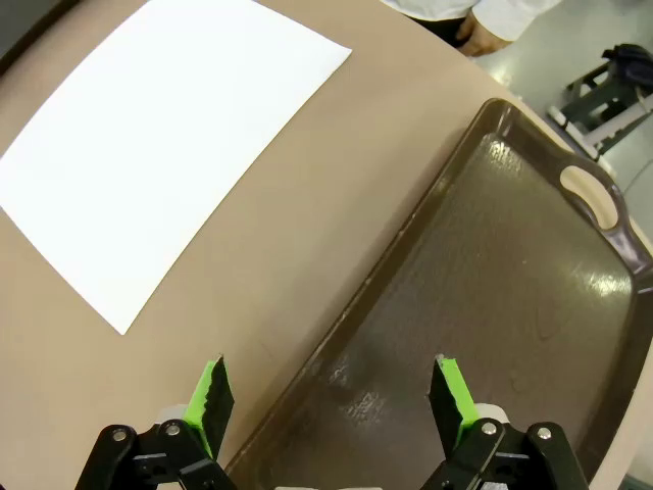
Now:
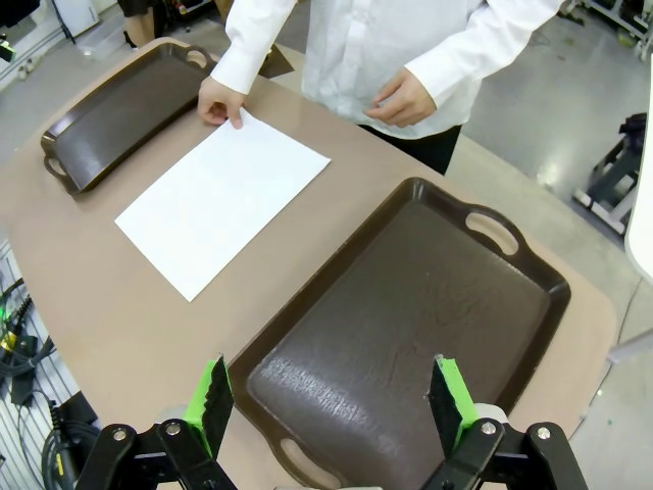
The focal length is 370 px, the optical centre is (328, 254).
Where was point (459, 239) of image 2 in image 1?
[552, 202]
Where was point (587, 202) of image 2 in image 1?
[561, 121]
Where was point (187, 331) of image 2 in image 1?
[130, 391]
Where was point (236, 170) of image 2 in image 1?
[183, 69]
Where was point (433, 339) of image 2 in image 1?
[534, 363]
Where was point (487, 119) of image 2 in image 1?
hidden
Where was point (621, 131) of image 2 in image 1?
[605, 55]
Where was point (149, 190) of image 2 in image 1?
[34, 119]
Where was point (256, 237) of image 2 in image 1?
[232, 196]
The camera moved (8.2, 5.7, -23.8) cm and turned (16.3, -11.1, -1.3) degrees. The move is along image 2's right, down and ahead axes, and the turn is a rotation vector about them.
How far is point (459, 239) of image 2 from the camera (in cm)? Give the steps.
In image 1: (552, 202)
Lens distortion: too large to triangulate
Estimated depth ≈ 48.9 cm
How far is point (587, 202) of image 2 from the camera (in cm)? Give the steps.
In image 1: (561, 121)
Lens distortion: too large to triangulate
Estimated depth ≈ 158.9 cm
